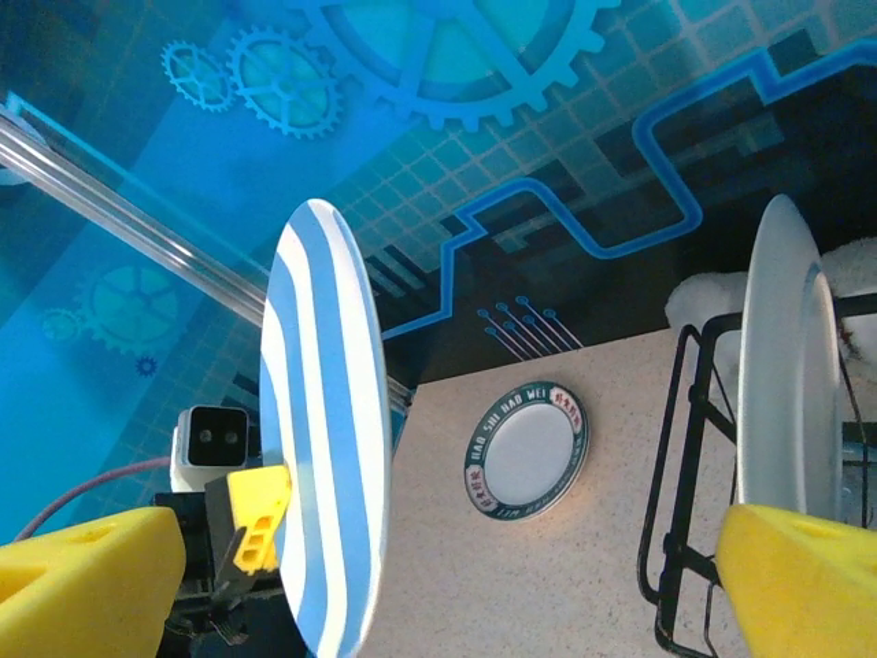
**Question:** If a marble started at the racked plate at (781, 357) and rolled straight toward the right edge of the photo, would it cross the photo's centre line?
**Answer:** No.

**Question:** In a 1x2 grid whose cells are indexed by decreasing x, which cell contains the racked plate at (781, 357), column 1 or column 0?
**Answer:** Column 0.

